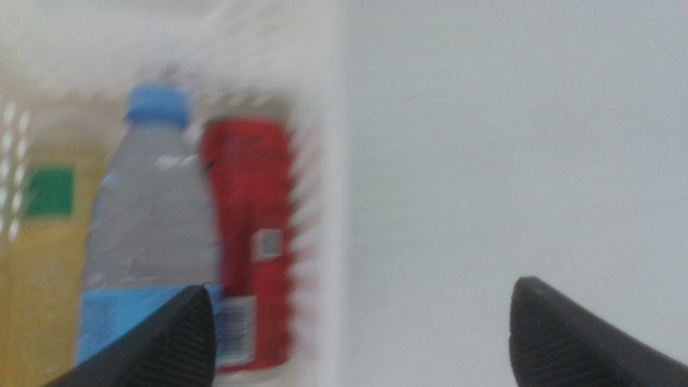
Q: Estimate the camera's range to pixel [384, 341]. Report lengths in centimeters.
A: Roughly 33.7 cm from the viewpoint.
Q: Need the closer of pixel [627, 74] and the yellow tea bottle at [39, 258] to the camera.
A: The yellow tea bottle at [39, 258] sits closer.
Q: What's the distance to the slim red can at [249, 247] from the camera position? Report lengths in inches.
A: I'd say 10.3 in.
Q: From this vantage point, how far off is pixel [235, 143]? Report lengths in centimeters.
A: Close to 26.9 cm.
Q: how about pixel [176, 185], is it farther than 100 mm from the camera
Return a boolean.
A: True
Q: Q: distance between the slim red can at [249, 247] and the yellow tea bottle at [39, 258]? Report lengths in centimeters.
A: Estimated: 11.9 cm.
